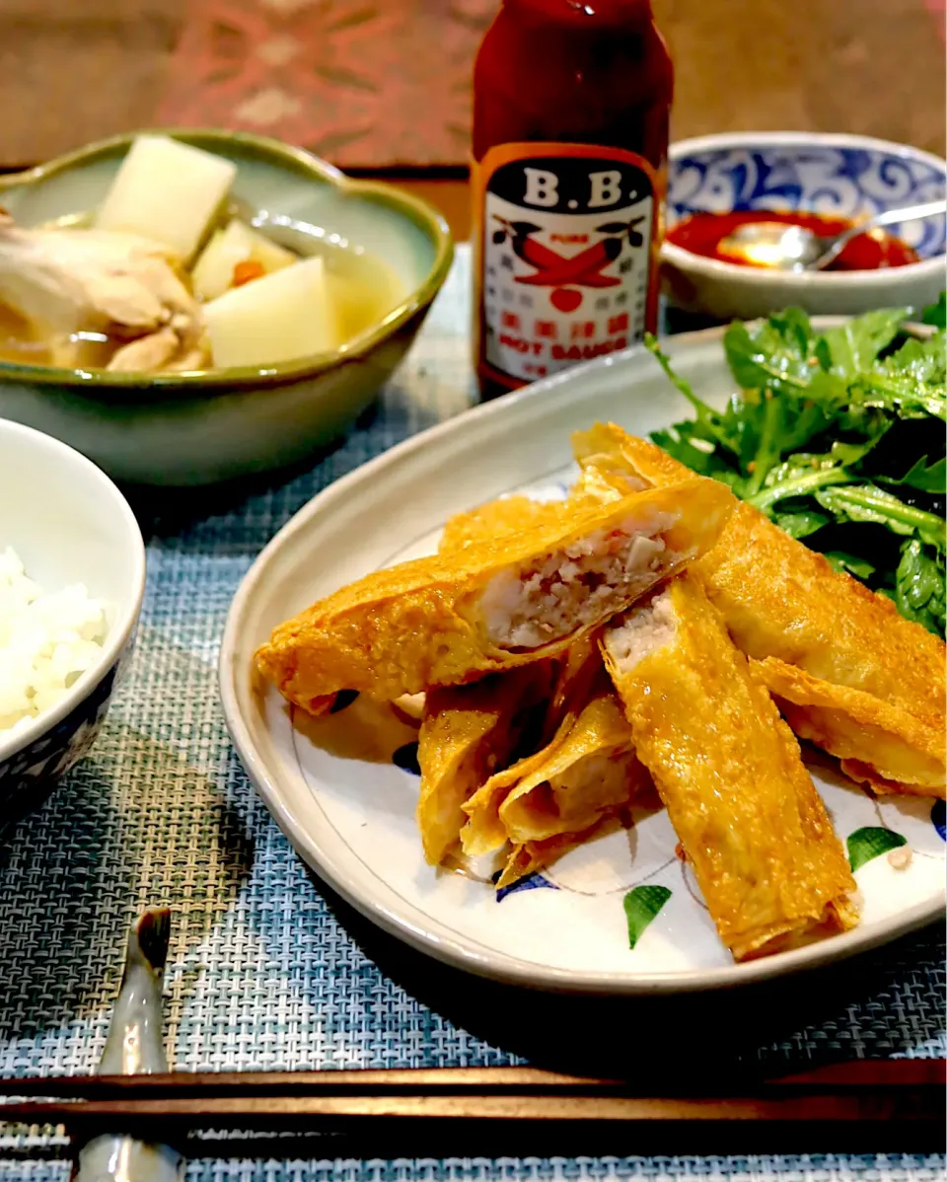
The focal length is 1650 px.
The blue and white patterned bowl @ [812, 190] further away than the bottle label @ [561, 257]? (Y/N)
Y
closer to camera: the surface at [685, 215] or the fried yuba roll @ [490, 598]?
fried yuba roll @ [490, 598]
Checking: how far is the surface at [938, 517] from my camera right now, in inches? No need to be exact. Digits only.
17
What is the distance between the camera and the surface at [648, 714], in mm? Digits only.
358
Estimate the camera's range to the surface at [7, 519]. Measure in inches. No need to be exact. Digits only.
16
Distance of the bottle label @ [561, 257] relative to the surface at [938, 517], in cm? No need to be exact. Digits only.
13
